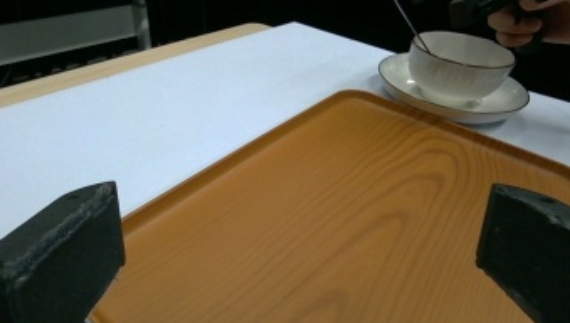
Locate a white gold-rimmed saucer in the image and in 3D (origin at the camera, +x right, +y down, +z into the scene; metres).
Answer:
[500,103], at (0.258, -0.069, 0.451)

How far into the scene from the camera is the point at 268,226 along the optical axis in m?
0.27

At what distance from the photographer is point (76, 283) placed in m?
0.07

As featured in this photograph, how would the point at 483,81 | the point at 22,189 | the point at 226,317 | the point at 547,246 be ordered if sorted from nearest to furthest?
the point at 547,246 < the point at 226,317 < the point at 22,189 < the point at 483,81

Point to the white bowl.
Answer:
[463,64]

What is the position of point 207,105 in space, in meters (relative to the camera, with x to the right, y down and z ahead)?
(-0.090, -0.065, 0.420)

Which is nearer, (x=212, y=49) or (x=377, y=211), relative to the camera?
(x=377, y=211)

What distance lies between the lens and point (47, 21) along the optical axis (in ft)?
4.52

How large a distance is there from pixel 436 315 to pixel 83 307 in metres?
0.22

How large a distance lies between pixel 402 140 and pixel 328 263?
0.19 m

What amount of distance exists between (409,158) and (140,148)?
0.26m

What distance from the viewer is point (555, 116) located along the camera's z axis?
47.5 cm

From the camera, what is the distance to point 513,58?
17.01 inches

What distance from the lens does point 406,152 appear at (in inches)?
14.66

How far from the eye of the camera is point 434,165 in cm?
35.8

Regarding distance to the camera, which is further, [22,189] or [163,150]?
[163,150]

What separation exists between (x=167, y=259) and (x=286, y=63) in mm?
380

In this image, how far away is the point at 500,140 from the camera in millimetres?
390

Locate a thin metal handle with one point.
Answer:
[401, 10]

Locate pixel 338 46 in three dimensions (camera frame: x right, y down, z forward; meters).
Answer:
(0.089, -0.193, 0.624)
